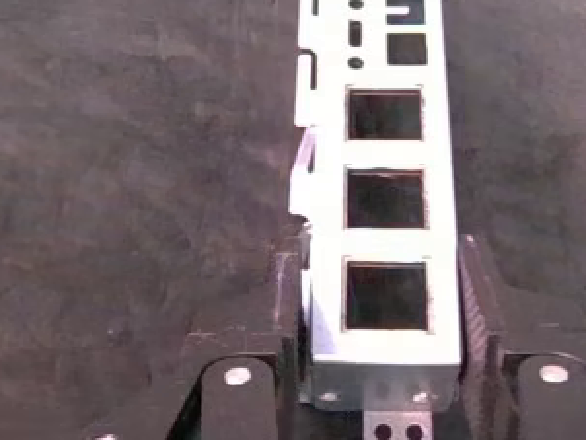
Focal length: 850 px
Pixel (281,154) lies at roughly 20 centimeters from the camera.
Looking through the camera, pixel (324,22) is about 19 centimeters away.
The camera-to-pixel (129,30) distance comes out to 19 centimeters.
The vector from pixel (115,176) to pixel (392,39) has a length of 7 centimeters.
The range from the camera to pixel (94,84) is 18 centimeters.
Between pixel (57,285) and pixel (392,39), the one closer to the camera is pixel (57,285).
